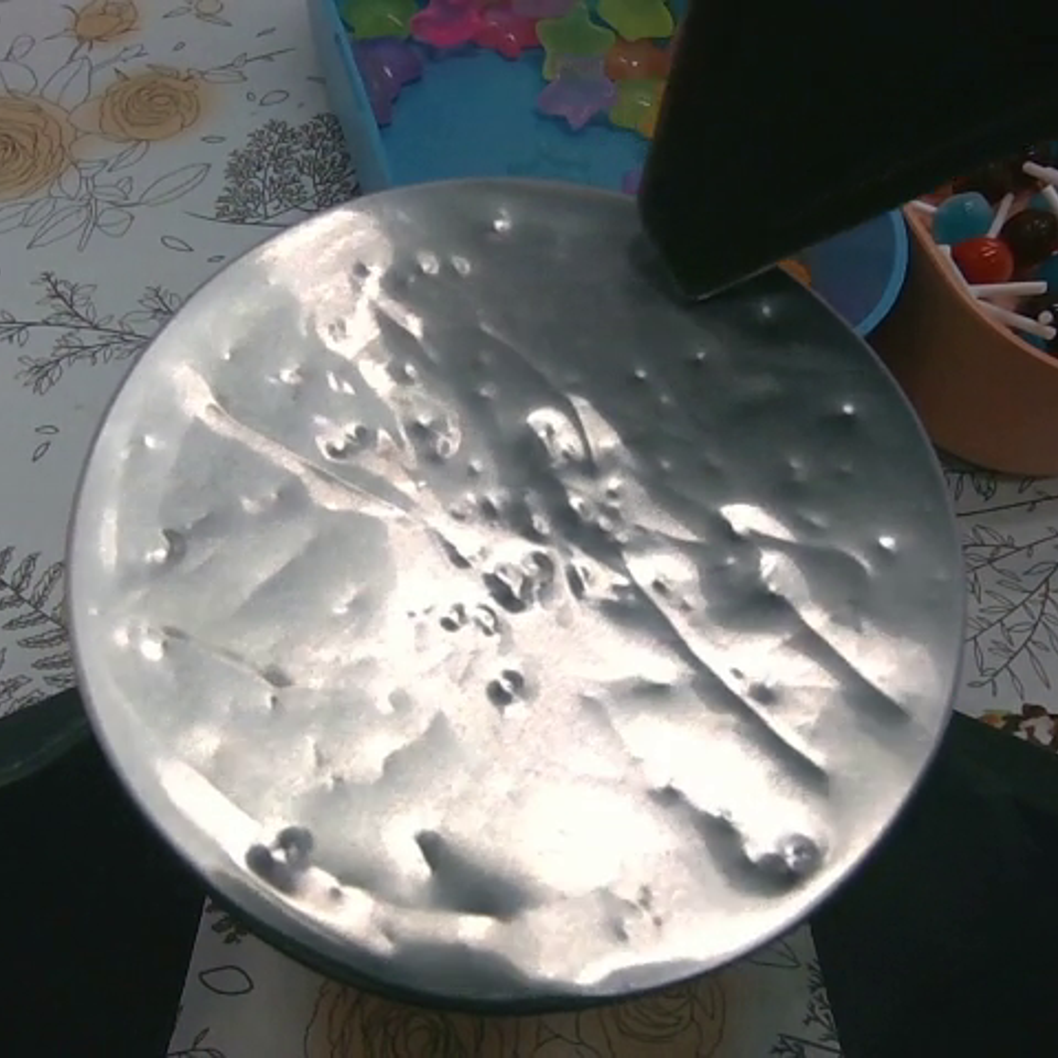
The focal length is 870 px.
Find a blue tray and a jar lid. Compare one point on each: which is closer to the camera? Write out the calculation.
Blue tray: pixel (468, 120), depth ≈ 23.3 cm
Jar lid: pixel (516, 589), depth ≈ 7.9 cm
Depths: 7.9 < 23.3
Answer: jar lid
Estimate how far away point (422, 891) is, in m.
0.067
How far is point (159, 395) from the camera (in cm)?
8.3
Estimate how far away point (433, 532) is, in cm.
8.0
